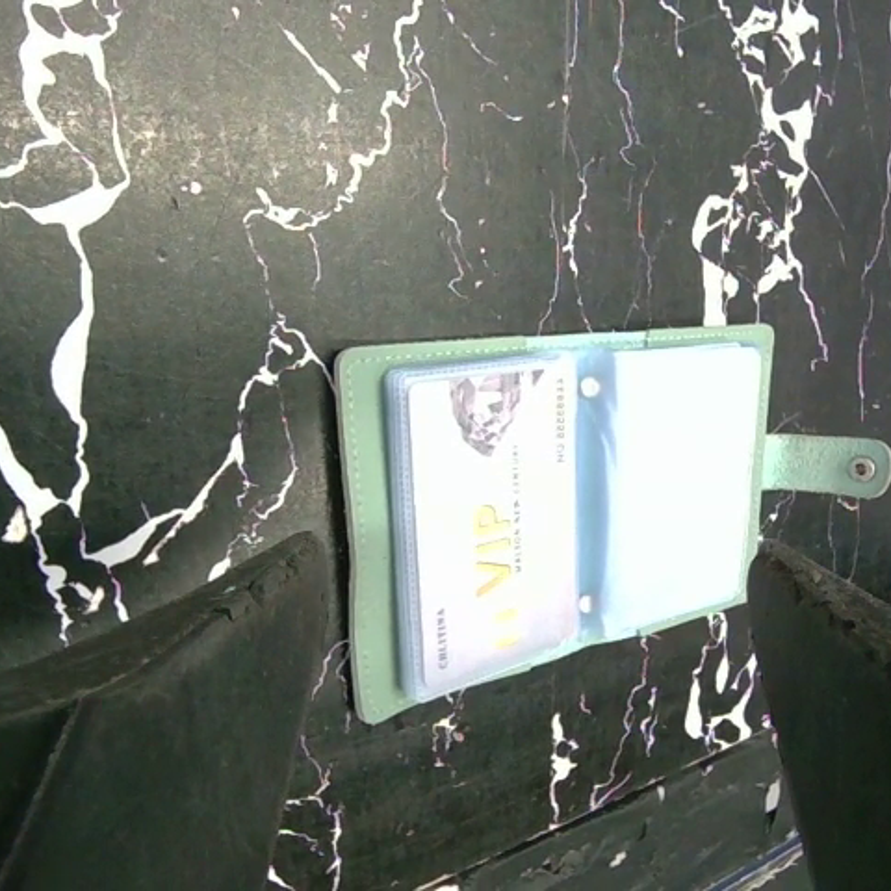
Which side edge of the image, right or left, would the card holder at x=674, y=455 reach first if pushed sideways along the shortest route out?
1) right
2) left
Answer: 1)
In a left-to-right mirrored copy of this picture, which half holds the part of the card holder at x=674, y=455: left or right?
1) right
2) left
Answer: 2)
